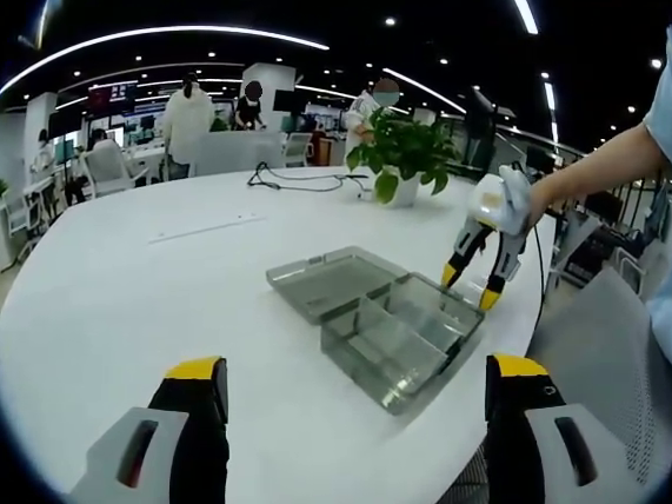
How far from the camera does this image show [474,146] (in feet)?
5.541

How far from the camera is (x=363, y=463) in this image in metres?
0.141

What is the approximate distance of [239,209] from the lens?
0.600 metres

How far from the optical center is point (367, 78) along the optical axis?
440.8 cm

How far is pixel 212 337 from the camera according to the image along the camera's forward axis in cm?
24.1

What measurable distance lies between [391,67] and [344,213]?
199.47 inches

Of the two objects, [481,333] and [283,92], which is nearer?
[481,333]

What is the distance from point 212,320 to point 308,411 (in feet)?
0.516

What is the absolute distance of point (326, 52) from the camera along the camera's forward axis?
3810mm

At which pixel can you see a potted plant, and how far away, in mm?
(401, 164), 662 mm

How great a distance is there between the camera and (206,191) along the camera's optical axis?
0.736 metres

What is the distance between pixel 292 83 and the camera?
4539 mm

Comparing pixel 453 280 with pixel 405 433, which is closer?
pixel 405 433

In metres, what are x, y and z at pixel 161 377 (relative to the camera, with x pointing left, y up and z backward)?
(0.176, -0.124, -0.178)

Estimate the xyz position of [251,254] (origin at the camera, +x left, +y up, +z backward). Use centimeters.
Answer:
(14.5, -0.5, -40.9)

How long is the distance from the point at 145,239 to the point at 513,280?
2.532ft

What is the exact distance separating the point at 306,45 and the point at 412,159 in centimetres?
475.9

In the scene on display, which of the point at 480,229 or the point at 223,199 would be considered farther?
the point at 223,199
